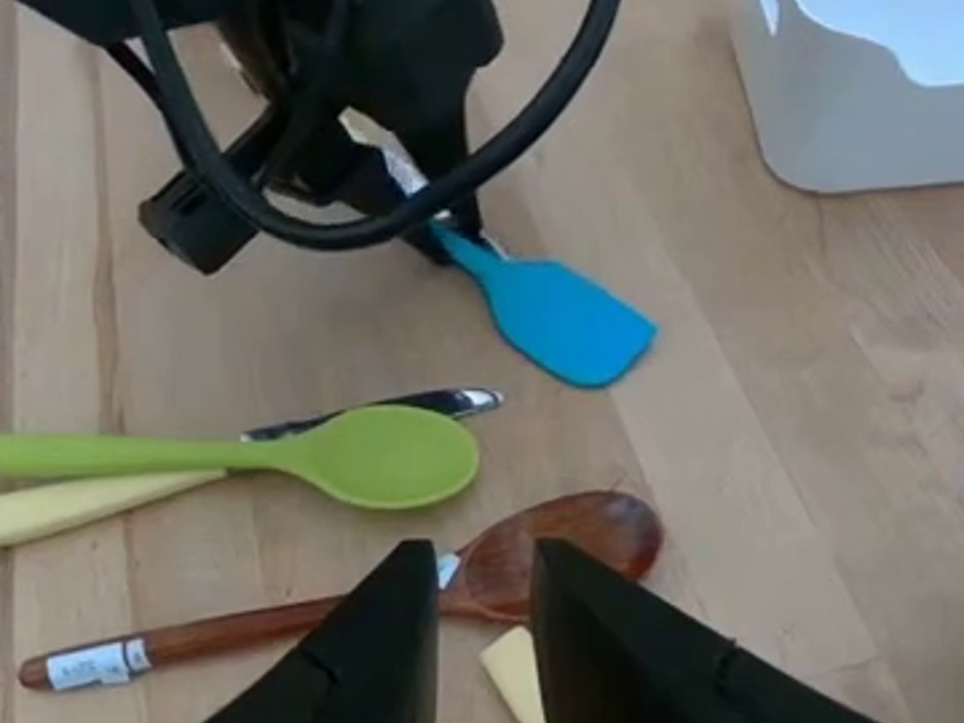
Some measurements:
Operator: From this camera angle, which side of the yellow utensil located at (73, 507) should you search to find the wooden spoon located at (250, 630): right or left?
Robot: right
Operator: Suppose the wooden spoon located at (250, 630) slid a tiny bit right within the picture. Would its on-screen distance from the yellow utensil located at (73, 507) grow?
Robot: yes
